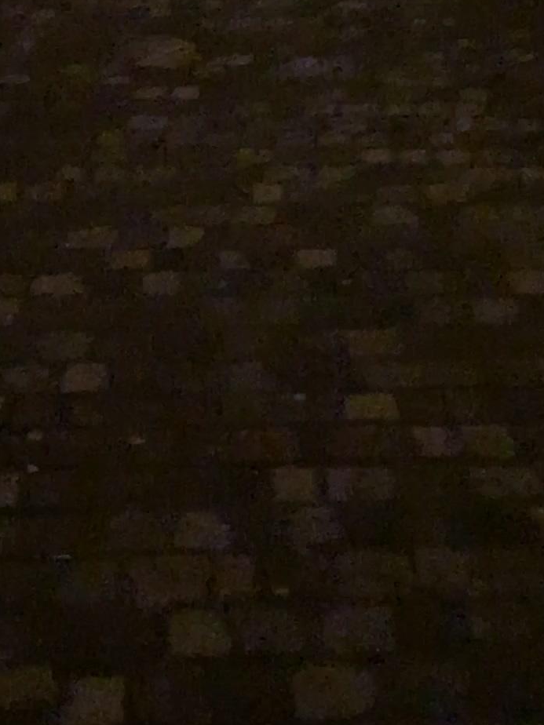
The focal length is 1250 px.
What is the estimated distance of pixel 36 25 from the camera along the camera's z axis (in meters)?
3.73

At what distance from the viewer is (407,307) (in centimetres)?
237

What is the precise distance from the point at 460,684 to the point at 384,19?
8.54ft

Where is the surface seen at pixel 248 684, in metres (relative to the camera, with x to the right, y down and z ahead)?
(-0.03, 0.40, 1.63)

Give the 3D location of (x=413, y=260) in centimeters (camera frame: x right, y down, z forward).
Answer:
(29, -21, 252)

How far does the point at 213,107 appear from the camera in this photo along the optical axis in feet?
10.5

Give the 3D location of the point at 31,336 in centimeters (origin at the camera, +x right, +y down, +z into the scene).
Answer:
(-43, -5, 229)

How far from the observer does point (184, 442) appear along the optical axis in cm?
203

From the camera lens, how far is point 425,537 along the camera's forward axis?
185 cm

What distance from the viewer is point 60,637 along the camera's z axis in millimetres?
1685

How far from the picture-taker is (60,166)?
2876mm

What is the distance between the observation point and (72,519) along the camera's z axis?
1.87 m

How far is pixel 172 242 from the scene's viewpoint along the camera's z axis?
8.47 ft
